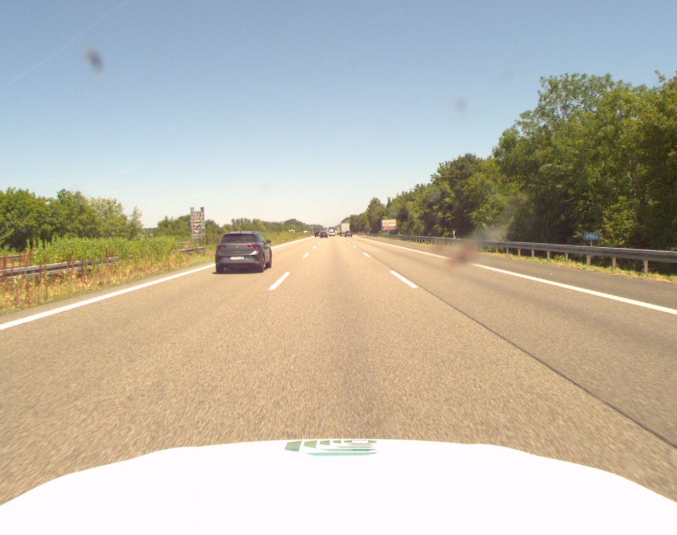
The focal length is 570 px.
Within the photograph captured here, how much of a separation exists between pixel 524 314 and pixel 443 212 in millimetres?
55552

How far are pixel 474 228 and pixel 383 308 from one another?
46418 mm

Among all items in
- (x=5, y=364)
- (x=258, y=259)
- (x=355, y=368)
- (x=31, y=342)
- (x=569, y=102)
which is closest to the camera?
(x=355, y=368)

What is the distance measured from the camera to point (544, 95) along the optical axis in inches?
1238

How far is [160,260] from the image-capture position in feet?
75.5

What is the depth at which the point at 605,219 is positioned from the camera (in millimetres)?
30162

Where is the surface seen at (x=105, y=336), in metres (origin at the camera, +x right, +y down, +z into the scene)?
(-3.47, 1.00, 8.44)

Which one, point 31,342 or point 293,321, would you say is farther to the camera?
point 293,321

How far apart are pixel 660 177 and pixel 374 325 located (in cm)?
1886

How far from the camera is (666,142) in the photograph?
21625 mm

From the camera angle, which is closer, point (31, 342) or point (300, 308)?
point (31, 342)

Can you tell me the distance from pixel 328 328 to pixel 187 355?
8.08 feet

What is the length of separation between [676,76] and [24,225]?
188 feet

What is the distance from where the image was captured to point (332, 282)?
54.7ft

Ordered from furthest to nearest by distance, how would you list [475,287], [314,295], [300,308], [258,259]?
[258,259] → [475,287] → [314,295] → [300,308]

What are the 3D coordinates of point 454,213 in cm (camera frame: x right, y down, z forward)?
(1193, -556, 5841)

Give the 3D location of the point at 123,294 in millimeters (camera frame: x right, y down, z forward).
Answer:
(-5407, 646, 14156)

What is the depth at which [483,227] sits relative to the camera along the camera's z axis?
167 feet

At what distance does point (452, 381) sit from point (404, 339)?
2127mm

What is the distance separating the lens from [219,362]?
6579 millimetres

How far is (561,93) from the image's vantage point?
103 ft

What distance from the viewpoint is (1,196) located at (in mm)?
57484

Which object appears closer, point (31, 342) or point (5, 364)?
point (5, 364)
